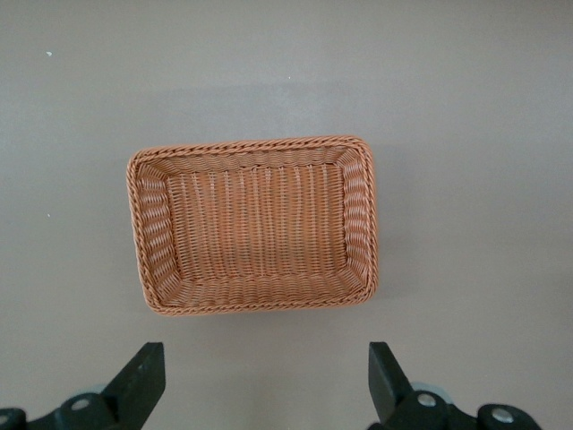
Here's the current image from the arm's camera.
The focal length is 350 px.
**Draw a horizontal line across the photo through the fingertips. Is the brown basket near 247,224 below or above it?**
above

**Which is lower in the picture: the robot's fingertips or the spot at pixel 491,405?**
the spot at pixel 491,405

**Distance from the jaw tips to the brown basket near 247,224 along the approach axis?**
0.385 metres

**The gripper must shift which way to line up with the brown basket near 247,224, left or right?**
left

